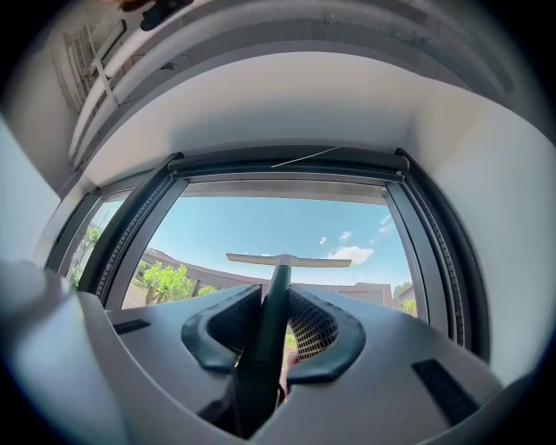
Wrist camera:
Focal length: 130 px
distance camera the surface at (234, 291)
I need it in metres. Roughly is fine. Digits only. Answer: 0.09
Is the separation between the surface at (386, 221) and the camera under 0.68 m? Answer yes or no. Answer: yes
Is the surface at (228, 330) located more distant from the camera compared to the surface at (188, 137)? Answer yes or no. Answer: no
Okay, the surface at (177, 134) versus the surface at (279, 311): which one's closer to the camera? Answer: surface at (279, 311)
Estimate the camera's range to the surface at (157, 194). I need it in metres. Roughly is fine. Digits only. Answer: 0.36
